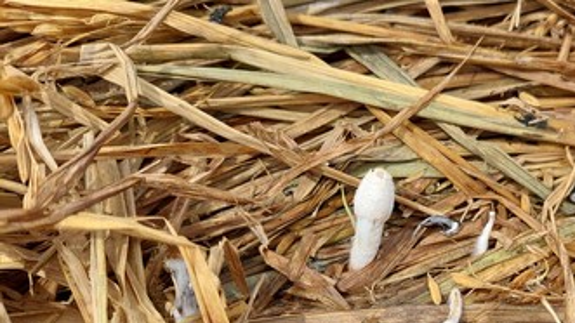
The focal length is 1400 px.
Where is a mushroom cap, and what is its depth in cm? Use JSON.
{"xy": [376, 195], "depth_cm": 40.8}
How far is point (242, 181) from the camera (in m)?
0.426
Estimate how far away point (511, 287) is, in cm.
42.5
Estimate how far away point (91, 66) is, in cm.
41.3
